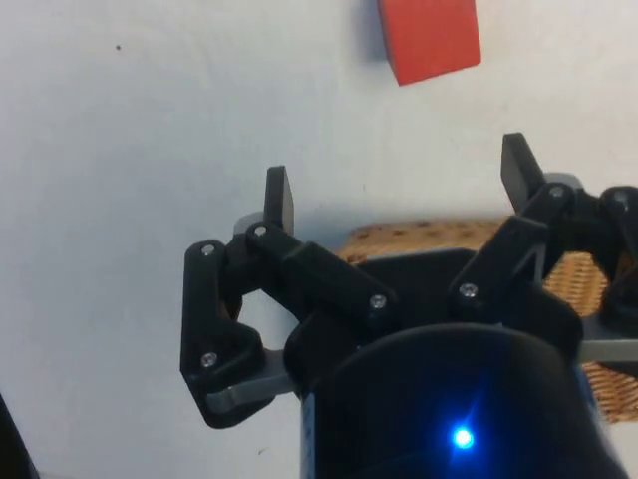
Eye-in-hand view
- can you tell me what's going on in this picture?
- a black robot gripper with open fingers hangs over a white surface, with a red block in front of it and a woven basket partly hidden underneath.
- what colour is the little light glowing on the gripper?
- bright blue
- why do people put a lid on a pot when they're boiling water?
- the lid keeps the heat in, so the water boils faster.
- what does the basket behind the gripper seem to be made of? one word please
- wicker
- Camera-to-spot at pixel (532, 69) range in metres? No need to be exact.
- 0.40 m
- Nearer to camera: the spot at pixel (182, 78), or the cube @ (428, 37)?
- The cube @ (428, 37)
